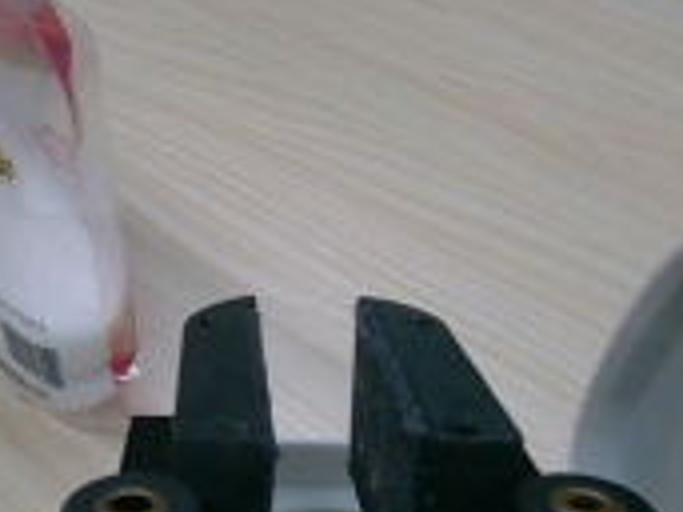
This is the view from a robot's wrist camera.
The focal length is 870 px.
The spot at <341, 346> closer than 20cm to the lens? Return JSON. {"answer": false}
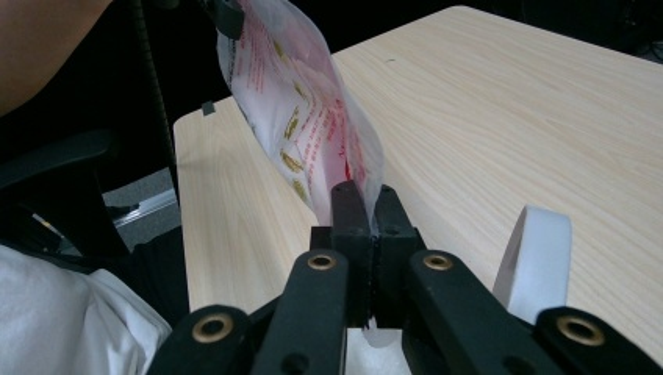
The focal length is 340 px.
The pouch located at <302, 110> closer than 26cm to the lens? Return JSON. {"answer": true}
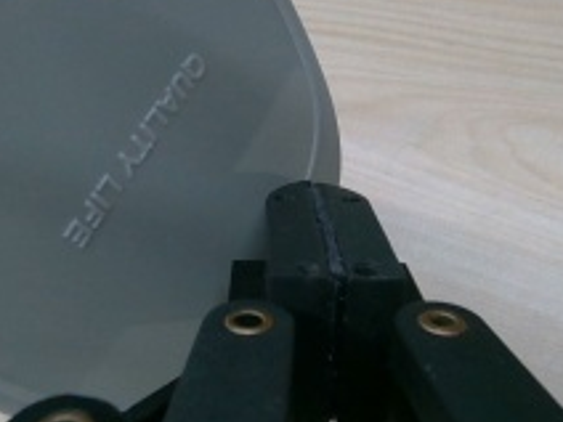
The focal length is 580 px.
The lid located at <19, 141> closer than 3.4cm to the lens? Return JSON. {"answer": false}
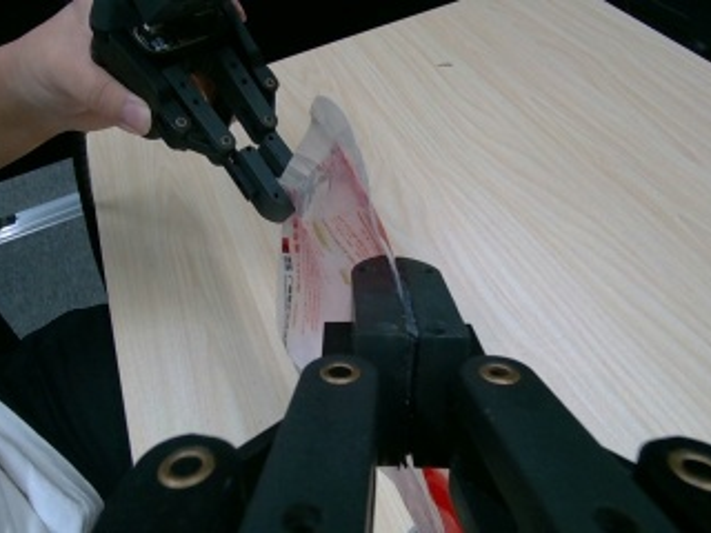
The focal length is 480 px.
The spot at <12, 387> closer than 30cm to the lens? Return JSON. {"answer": false}
